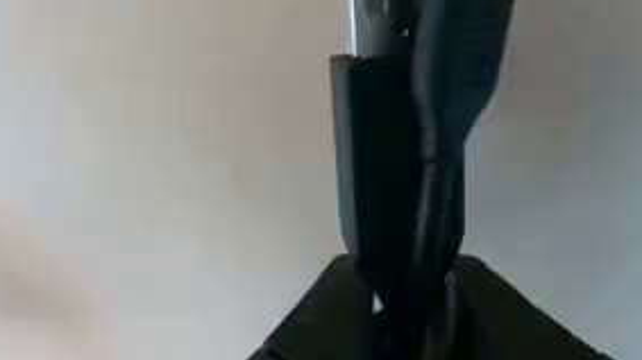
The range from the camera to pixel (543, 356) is 7.3 centimeters.
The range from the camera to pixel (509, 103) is 10.8 centimeters.
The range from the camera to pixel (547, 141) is 10.9 centimeters.
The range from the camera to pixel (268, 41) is 11.0 centimeters.
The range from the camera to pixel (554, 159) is 11.0 centimeters.
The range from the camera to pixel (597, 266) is 11.6 centimeters.
